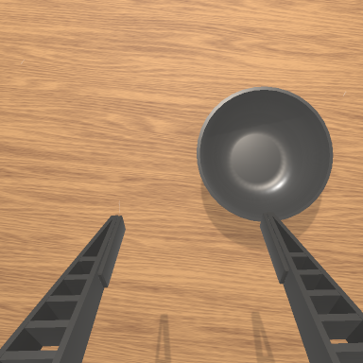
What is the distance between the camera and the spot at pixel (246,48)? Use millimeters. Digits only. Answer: 238
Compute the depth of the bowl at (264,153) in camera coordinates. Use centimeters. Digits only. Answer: 22.8
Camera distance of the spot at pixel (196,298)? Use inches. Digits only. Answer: 9.0
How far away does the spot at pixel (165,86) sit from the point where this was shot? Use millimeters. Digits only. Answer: 241
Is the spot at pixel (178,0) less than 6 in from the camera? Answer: no
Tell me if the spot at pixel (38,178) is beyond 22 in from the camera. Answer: no
